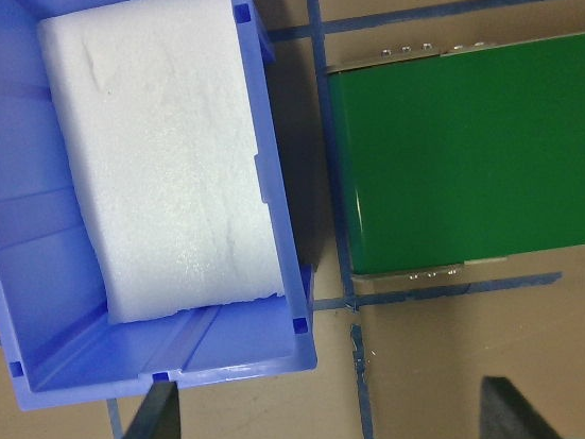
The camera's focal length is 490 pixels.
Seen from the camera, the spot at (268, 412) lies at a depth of 0.464 m.
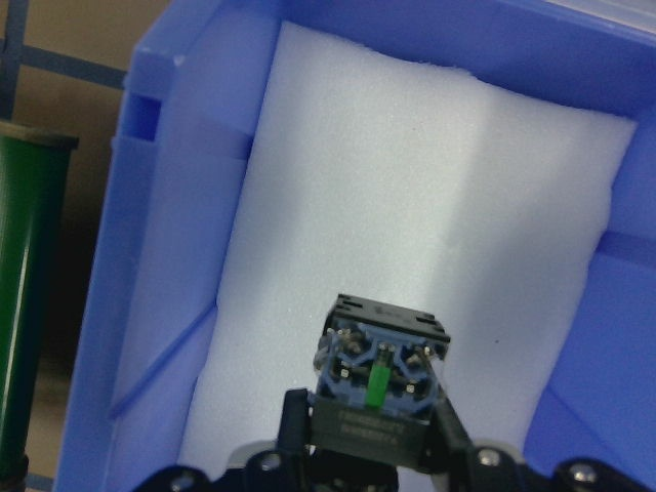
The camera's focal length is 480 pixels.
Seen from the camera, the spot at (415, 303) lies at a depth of 0.238 m.
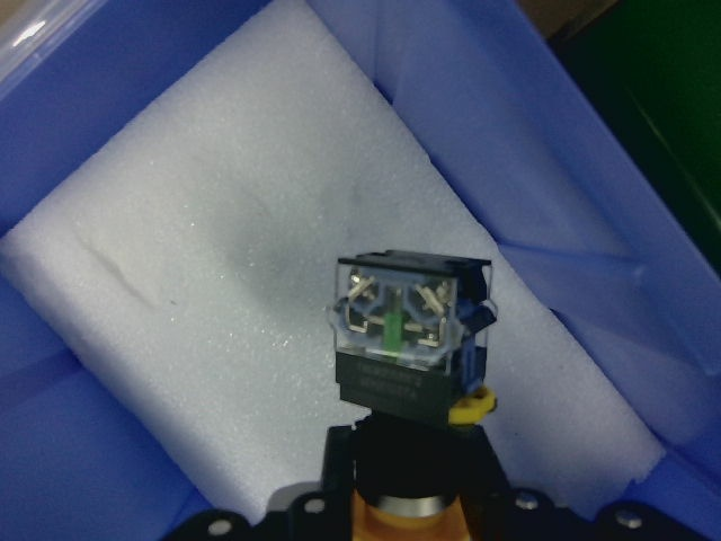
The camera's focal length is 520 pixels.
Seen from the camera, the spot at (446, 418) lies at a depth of 0.132 m.
